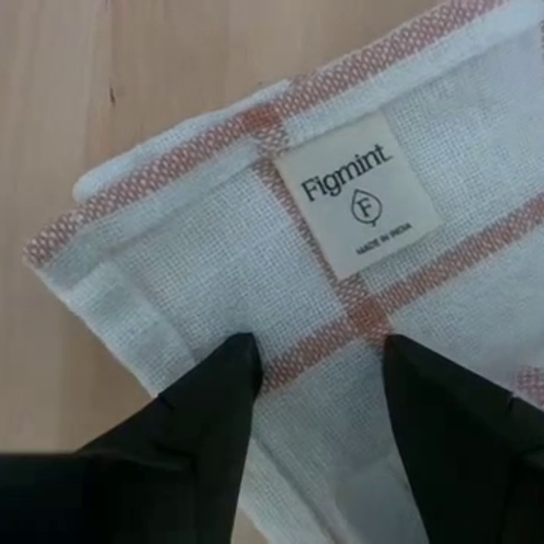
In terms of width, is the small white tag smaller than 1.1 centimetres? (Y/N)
N
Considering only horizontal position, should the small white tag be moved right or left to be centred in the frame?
left
